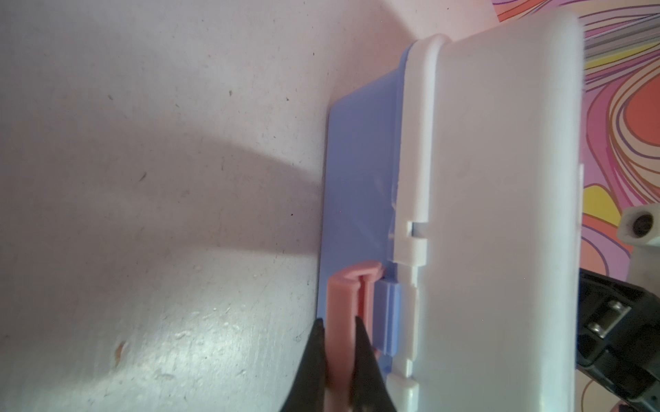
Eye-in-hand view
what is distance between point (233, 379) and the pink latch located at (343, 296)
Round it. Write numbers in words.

Eleven centimetres

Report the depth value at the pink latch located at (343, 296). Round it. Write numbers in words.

Seven centimetres

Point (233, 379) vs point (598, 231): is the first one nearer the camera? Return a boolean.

True

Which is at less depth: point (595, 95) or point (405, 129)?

Point (405, 129)

